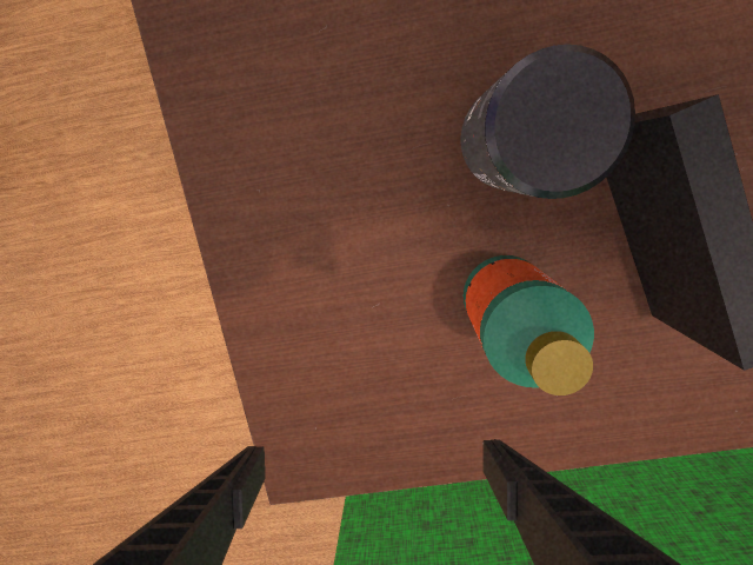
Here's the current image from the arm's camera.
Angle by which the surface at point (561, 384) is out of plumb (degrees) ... 90
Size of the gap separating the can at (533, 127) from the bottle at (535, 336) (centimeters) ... 5.0
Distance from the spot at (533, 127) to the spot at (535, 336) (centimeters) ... 10.7
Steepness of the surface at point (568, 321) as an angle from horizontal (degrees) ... 55
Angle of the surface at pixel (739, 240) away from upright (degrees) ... 90
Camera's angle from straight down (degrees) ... 14
